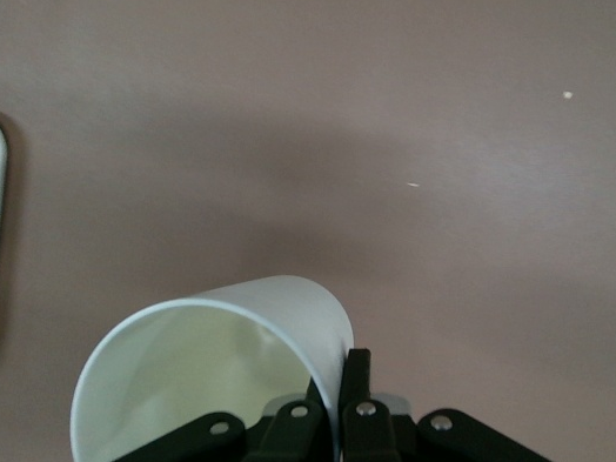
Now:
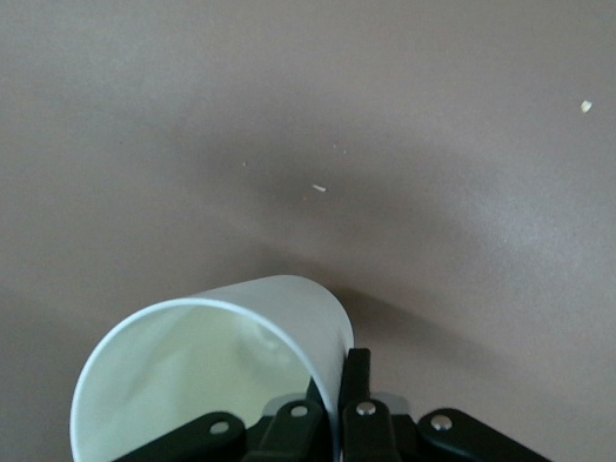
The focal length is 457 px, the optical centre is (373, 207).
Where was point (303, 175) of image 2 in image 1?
[402, 180]
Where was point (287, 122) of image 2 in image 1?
[383, 149]
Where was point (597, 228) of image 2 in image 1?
[592, 169]
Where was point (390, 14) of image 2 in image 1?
[434, 65]
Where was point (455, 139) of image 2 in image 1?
[493, 135]
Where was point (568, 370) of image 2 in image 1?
[593, 259]
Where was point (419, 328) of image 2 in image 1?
[497, 257]
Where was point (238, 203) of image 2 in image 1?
[364, 209]
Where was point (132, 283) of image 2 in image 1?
[306, 277]
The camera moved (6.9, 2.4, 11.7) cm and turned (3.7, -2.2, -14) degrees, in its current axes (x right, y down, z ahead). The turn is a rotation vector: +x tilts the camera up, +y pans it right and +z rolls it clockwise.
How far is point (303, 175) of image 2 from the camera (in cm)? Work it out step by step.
Same point in image 1: (402, 180)
Lens distortion: small
Corrected for the turn = (402, 180) rotated by (-3.7, 2.2, 14) degrees = (422, 219)
Disparity in x = 422 - 303 = 119 px
Pixels from centre = 422 - 373 = 49 px
Depth = (focal length × move right - pixels from centre × move ahead) / disparity = (457 × 6.9 - 49 × 11.7) / 119 = (3153.3 - 573.3) / 119 = 2580 / 119 = 21.7 cm
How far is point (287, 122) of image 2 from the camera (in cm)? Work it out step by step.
Same point in image 1: (383, 149)
Lens distortion: small
Corrected for the turn = (383, 149) rotated by (-3.7, 2.2, 14) degrees = (410, 185)
Disparity in x = 410 - 287 = 123 px
Pixels from centre = 410 - 373 = 37 px
Depth = (focal length × move right - pixels from centre × move ahead) / disparity = (457 × 6.9 - 37 × 11.7) / 123 = (3153.3 - 432.9) / 123 = 2720.4 / 123 = 22.1 cm
